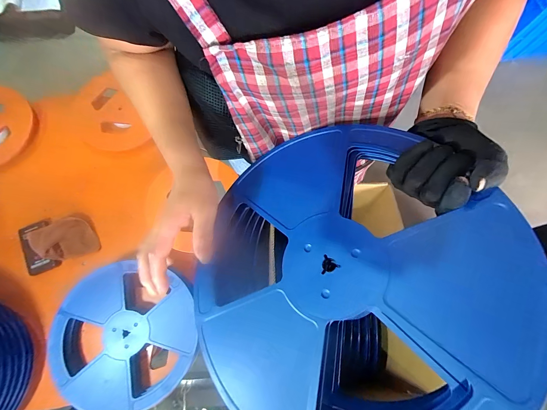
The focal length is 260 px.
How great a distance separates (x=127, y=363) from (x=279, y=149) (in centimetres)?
59.3

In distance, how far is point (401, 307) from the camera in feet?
0.72

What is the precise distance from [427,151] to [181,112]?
30.0cm

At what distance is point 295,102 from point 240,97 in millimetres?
56

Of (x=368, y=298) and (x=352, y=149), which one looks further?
(x=352, y=149)

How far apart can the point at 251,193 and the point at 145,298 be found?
0.53 meters

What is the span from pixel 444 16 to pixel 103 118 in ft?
3.02

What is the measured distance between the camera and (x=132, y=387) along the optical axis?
578mm

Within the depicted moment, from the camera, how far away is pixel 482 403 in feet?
0.59

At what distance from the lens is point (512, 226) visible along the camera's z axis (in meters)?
0.22

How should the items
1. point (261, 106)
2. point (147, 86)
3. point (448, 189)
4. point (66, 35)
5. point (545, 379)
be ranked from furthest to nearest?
point (66, 35) > point (147, 86) > point (261, 106) > point (448, 189) > point (545, 379)

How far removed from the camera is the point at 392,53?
218mm

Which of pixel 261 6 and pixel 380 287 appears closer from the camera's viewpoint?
pixel 261 6

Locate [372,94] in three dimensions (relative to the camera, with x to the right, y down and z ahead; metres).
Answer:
(0.101, -0.113, 0.267)

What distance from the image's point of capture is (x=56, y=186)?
0.94 m

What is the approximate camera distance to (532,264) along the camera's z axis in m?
0.20

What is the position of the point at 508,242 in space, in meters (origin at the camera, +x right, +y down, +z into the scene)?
(0.192, 0.030, 0.214)

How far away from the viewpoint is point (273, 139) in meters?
0.33

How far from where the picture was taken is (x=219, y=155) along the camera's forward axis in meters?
0.42

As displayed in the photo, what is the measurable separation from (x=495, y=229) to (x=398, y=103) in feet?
0.52

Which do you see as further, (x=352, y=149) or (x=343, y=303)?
(x=352, y=149)

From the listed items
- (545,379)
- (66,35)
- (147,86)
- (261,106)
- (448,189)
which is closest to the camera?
(545,379)

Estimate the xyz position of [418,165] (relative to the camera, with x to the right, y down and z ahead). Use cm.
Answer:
(14.1, -3.8, 25.5)
